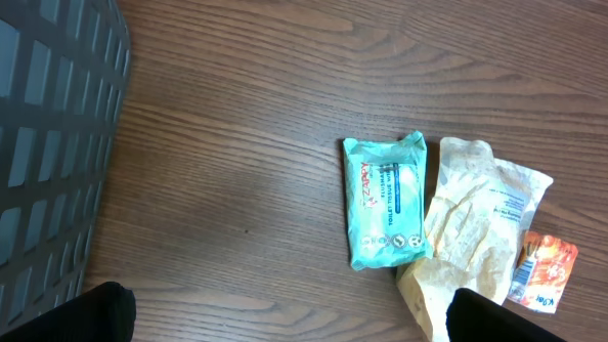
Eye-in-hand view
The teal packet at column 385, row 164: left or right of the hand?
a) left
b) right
b) right
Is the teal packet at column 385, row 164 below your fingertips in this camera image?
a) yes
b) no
b) no
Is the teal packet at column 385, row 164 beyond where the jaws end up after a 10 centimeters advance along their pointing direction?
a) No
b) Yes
b) Yes
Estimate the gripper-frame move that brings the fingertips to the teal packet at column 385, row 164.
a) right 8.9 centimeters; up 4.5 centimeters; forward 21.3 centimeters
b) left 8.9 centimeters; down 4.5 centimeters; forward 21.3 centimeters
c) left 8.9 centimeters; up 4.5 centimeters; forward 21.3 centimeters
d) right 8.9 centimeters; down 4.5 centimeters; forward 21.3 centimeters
d) right 8.9 centimeters; down 4.5 centimeters; forward 21.3 centimeters
